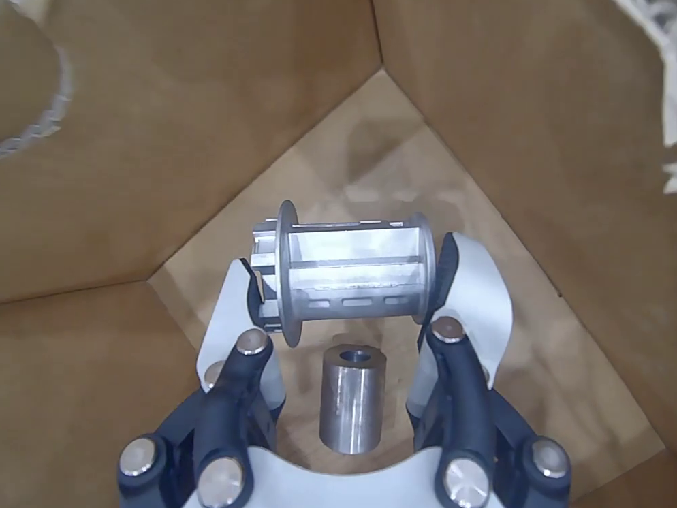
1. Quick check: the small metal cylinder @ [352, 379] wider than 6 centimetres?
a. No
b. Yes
a
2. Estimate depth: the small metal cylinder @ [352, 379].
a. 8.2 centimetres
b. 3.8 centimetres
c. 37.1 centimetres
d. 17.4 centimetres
d
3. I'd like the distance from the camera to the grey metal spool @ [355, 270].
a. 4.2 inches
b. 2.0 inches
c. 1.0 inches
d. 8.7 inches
a
